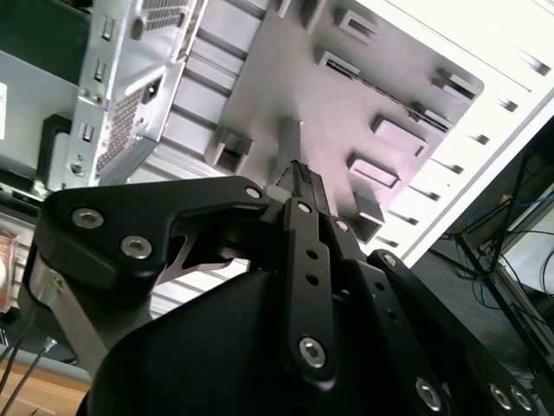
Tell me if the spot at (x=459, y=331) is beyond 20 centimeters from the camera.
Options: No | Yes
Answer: No
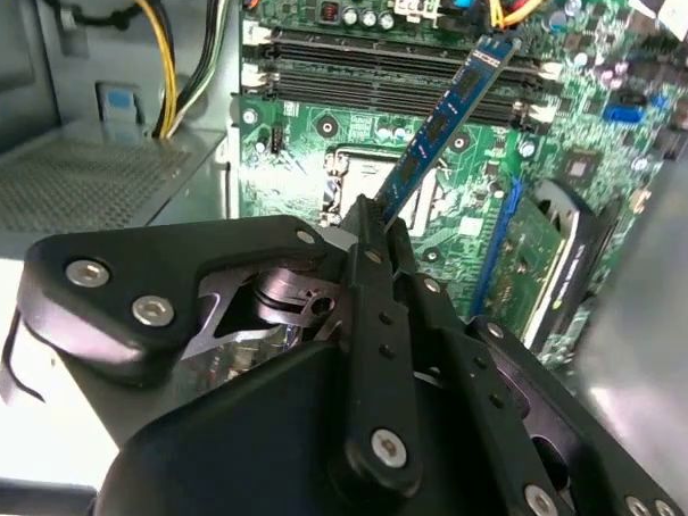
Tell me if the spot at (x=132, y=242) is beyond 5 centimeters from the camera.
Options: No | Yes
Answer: Yes
